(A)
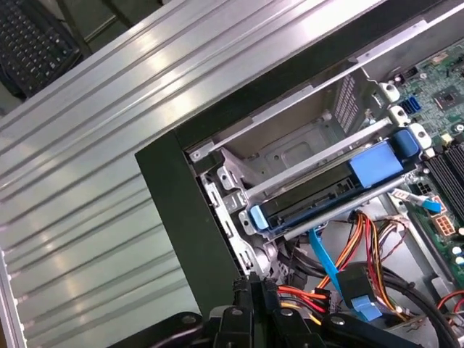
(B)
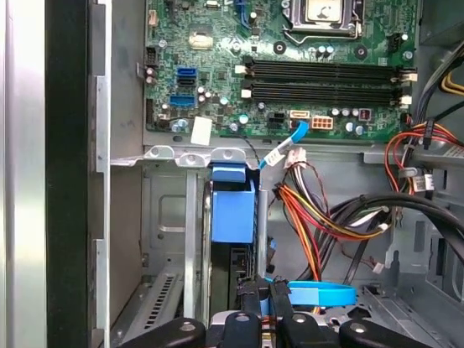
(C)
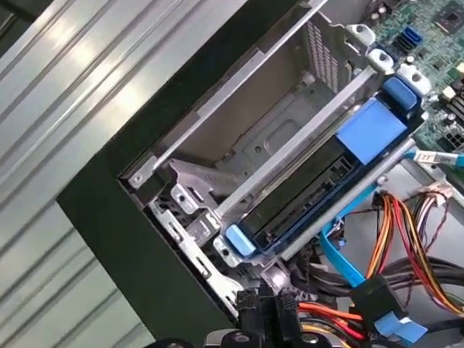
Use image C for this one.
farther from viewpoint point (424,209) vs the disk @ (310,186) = point (424,209)
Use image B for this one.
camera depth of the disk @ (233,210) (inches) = 6.7
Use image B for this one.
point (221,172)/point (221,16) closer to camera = point (221,172)
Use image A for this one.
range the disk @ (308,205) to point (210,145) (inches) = 3.1
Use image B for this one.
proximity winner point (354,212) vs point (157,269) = point (354,212)
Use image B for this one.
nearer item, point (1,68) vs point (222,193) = point (222,193)
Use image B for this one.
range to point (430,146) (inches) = 10.9
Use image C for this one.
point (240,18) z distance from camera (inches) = 7.5
